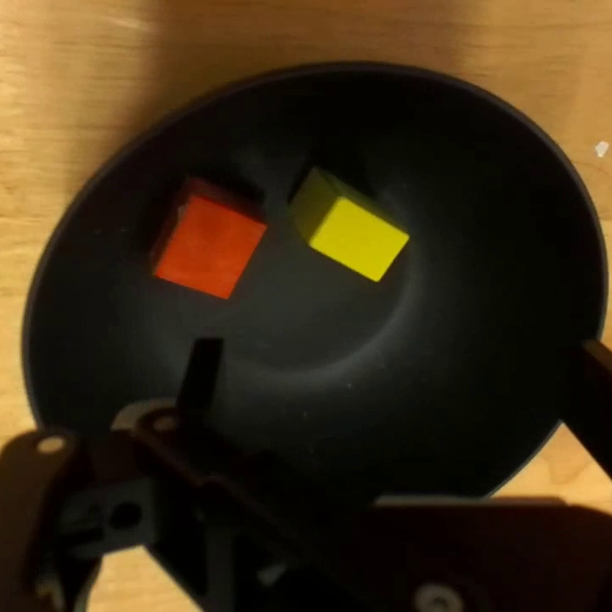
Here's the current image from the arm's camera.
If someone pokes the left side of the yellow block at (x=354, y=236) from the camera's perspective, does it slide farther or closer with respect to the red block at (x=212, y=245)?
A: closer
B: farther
B: farther
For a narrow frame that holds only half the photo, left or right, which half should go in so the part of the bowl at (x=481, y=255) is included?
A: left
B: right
B: right
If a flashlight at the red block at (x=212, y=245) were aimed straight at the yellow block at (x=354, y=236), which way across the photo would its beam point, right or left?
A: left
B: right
B: right
